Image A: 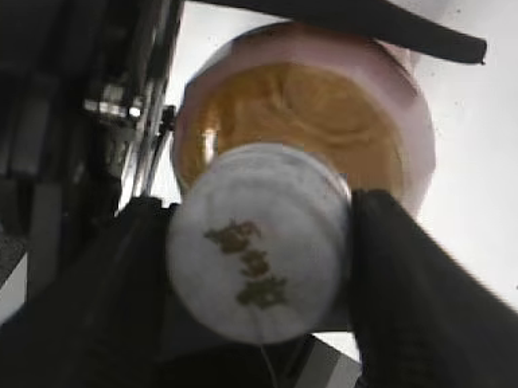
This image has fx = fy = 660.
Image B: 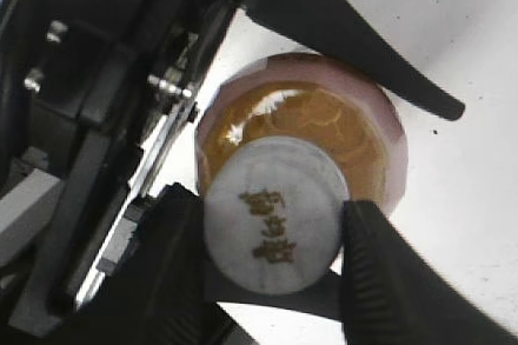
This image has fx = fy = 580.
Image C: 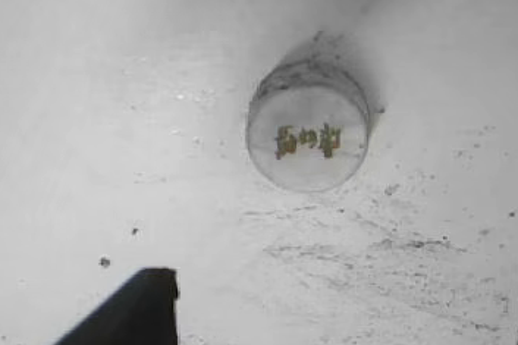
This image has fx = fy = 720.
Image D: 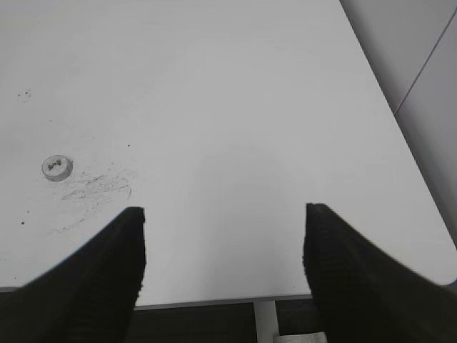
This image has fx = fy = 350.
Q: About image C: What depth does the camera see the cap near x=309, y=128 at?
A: 16.6 cm
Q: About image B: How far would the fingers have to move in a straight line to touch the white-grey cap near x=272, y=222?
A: 1.6 cm
